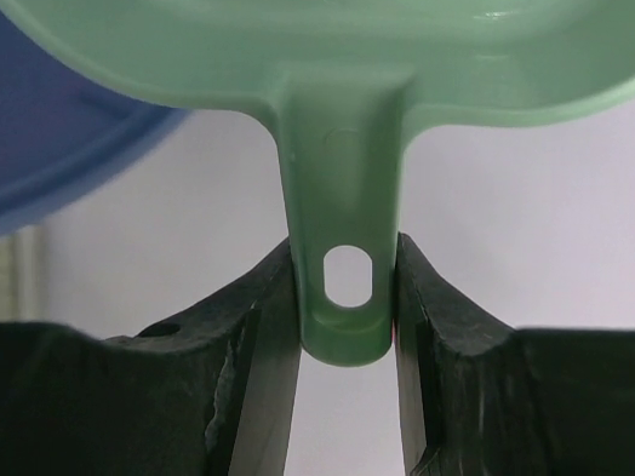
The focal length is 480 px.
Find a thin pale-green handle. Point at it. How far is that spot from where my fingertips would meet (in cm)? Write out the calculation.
Where the fingertips would meet: at (349, 241), depth ≈ 14.9 cm
Thin pale-green handle: at (337, 131), depth ≈ 10.1 cm
Forward = object depth - fingertip depth = 10.1 - 14.9 = -4.8 cm
Right of the fingertips ≈ -0.1 cm
Down from the fingertips ≈ -2.9 cm
Distance = √(forward² + right² + down²) = √((-4.8)² + (-0.1)² + (-2.9)²) = 5.6 cm
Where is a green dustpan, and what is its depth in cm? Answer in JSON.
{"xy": [355, 21], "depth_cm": 11.2}
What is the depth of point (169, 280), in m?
0.366
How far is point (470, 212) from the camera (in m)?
0.244
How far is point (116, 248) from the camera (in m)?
0.388
